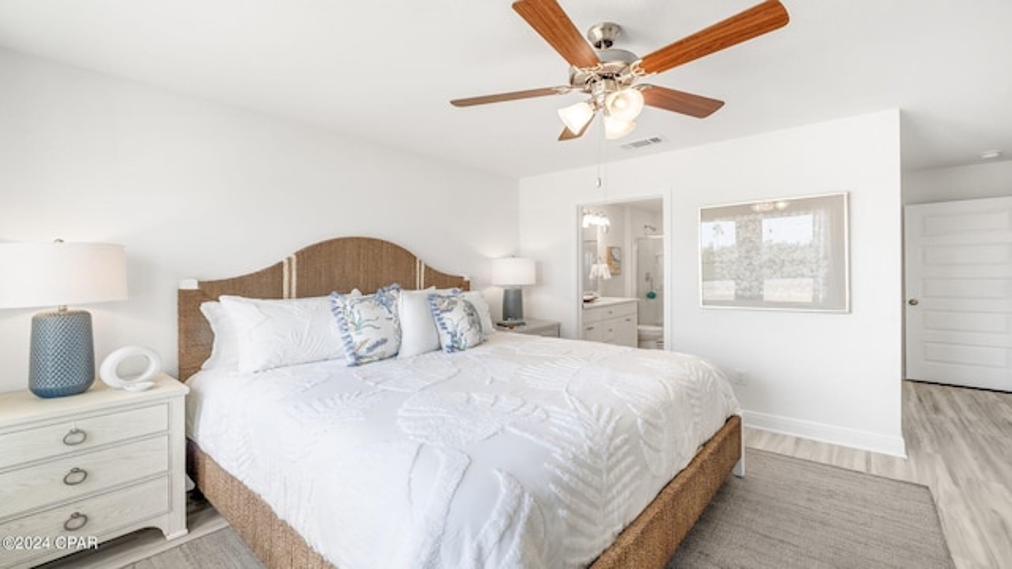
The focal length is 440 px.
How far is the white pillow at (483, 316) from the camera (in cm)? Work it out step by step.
Edges: (470, 290), (492, 333)
Physical span ≈ 36.9 cm
Span in the image = √((492 − 470)² + (333 − 290)²) = 48 px
Depth = focal length × physical span / span in the image = 440 × 36.9 / 48 = 338.2 cm
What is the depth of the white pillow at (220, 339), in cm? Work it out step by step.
Edges: (215, 300), (217, 369)
Physical span ≈ 38.8 cm
Span in the image = √((217 − 215)² + (369 − 300)²) = 69 px
Depth = focal length × physical span / span in the image = 440 × 38.8 / 69 = 247.4 cm
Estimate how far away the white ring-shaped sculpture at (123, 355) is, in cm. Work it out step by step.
Edges: (98, 369), (161, 369)
Physical span ≈ 28.8 cm
Span in the image = 161 − 98 = 63 px
Depth = focal length × physical span / span in the image = 440 × 28.8 / 63 = 201.1 cm
